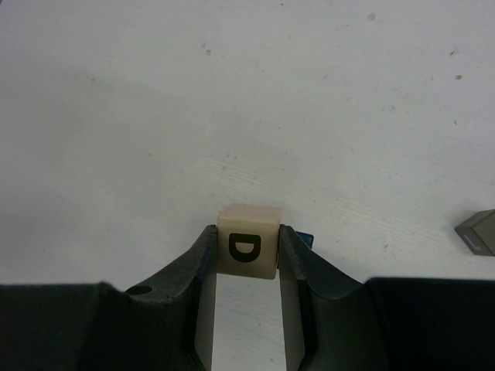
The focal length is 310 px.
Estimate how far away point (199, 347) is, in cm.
7.3
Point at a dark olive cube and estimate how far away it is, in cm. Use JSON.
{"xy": [476, 231], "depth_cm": 24.3}
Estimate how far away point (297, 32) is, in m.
0.330
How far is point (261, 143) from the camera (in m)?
0.314
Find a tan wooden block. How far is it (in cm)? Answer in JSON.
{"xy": [246, 227], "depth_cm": 14.5}
